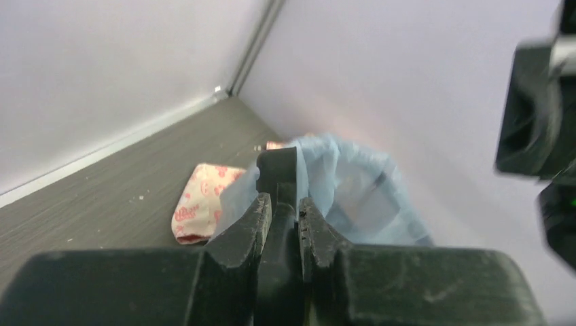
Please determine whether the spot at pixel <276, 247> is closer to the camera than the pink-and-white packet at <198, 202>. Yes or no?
Yes

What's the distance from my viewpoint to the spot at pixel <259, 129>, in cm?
79.9 cm

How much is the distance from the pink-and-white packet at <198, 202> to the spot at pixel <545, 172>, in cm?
50.7 cm

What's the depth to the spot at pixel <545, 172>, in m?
0.193 m

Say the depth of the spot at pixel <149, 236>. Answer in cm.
51.4 cm

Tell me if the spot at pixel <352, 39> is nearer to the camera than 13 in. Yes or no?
No

